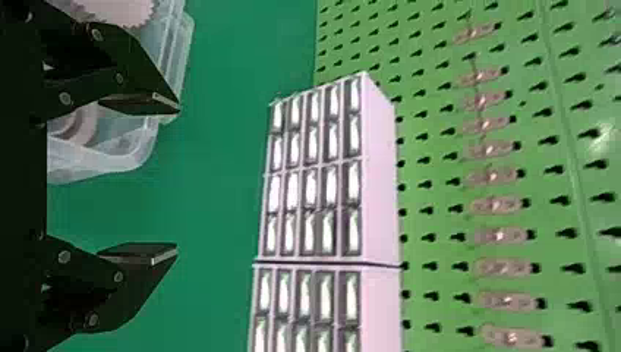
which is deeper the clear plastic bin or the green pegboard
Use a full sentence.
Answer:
Between the clear plastic bin and the green pegboard, the object deeper in the scene is the green pegboard.
